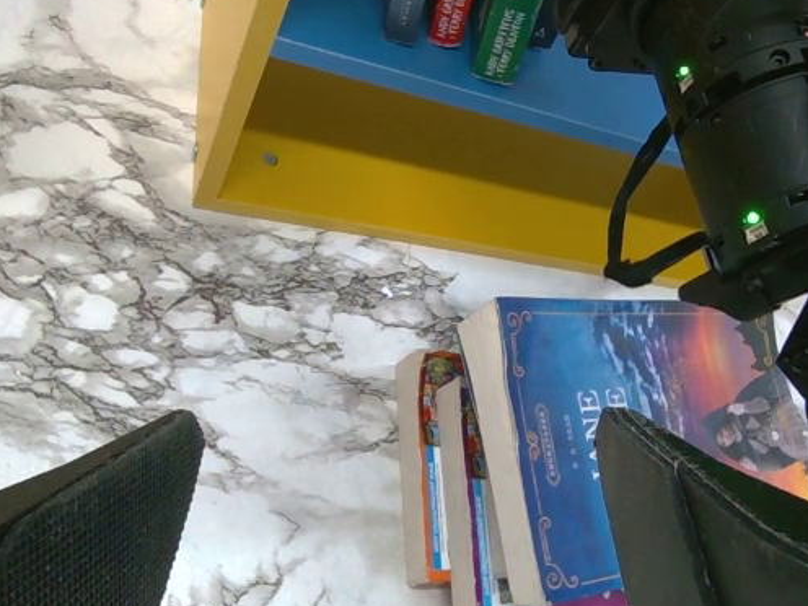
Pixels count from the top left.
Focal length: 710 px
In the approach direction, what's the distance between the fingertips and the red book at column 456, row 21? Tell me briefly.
Approx. 24.7 cm.
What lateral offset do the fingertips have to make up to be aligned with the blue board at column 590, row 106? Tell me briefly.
9.7 cm to the right.
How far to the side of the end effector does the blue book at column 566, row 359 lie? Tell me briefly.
7.7 cm to the right or so.
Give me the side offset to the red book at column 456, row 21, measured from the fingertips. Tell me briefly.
It's 2.1 cm to the right.
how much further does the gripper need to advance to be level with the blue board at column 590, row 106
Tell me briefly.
Around 26.3 cm forward.
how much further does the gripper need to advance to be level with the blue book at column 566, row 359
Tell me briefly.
13.9 cm more.
